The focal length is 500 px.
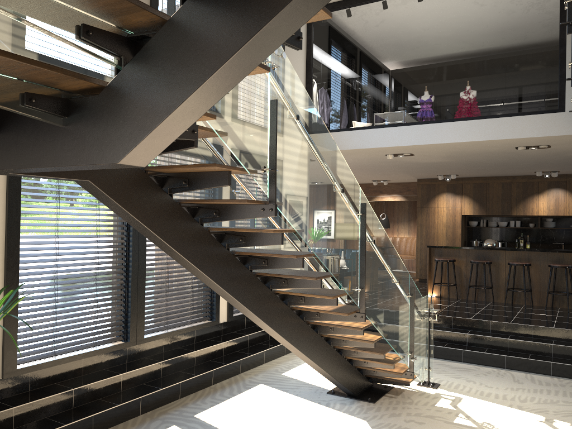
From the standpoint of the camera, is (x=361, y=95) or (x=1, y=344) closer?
(x=1, y=344)

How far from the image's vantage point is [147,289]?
5.79 metres

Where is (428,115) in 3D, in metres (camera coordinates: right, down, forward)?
(7.87, -5.86, 27.41)

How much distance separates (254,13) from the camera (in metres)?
1.36

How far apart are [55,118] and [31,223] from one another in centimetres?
325

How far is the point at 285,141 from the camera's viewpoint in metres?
3.19

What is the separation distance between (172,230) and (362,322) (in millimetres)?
2271

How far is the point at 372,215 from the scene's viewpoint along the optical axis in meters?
4.51

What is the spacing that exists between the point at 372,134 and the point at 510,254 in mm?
3654

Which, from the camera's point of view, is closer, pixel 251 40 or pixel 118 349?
pixel 251 40

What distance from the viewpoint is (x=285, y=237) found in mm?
5145

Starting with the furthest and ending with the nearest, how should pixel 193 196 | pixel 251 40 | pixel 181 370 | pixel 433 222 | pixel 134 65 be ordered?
pixel 433 222
pixel 181 370
pixel 193 196
pixel 134 65
pixel 251 40

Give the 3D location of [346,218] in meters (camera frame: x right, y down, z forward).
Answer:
(0.49, -0.03, 4.02)

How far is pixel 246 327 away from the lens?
7.46m

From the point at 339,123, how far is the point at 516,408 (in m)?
27.0

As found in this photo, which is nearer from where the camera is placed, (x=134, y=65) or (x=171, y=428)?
(x=134, y=65)

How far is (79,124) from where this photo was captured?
174 centimetres

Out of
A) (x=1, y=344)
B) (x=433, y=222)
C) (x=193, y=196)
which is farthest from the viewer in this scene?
(x=433, y=222)

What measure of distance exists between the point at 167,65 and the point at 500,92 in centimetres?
3106

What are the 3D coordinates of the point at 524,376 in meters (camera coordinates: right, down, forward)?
(3.15, 2.05, 6.54)

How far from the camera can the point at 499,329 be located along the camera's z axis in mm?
7422

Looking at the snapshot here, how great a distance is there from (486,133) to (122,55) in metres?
6.70

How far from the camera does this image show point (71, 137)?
5.77 ft
